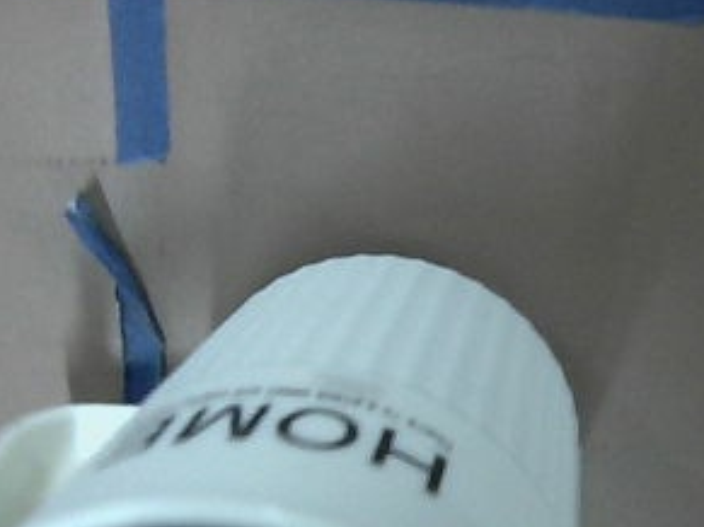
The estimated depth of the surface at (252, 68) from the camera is 208 millimeters.
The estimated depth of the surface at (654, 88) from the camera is 198 millimeters.
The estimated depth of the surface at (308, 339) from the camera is 168 millimeters.
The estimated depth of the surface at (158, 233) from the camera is 221 millimeters.
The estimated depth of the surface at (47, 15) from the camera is 210 millimeters.
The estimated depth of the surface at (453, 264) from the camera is 214 millimeters.
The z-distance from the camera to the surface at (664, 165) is 202 millimeters.
